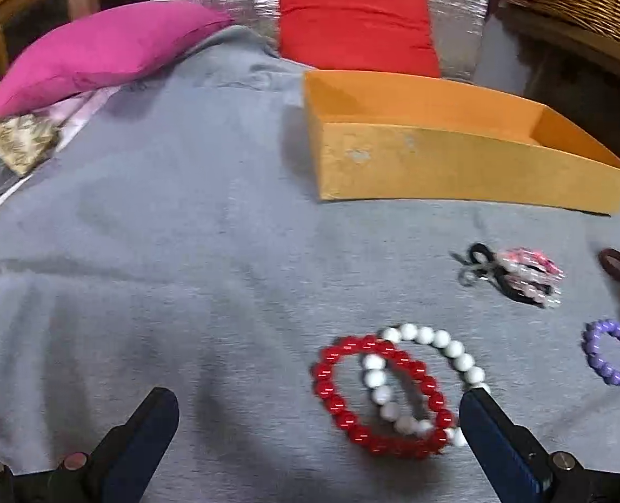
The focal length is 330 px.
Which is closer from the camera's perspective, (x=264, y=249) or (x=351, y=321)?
(x=351, y=321)

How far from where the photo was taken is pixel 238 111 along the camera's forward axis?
1.363ft

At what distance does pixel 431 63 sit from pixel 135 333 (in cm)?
85.2

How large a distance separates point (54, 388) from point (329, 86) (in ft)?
1.272

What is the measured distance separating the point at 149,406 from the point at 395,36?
873 mm

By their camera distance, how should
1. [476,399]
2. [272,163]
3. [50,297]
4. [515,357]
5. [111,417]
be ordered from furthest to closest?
[272,163] → [50,297] → [515,357] → [111,417] → [476,399]

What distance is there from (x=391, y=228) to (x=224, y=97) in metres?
0.360

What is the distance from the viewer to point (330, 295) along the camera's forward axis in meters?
0.190

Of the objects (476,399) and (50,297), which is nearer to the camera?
(476,399)

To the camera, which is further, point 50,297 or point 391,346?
point 50,297

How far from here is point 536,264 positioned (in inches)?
7.91

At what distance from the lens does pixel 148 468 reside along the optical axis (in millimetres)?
72

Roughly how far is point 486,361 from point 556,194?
20.7 cm

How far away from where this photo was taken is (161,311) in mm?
181

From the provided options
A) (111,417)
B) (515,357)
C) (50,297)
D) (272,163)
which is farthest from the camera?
(272,163)

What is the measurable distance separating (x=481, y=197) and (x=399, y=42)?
64.3cm

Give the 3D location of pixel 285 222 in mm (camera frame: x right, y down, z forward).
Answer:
(-17, -21, 238)

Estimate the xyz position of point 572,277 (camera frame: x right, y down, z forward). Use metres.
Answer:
(0.204, 0.012, 0.200)

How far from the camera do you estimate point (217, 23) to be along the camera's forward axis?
0.533 m

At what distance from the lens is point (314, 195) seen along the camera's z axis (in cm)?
26.3

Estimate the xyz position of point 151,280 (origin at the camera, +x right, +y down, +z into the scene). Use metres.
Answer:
(-0.104, 0.017, 0.199)

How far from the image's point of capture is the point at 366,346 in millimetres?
158

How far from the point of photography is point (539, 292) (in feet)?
0.586
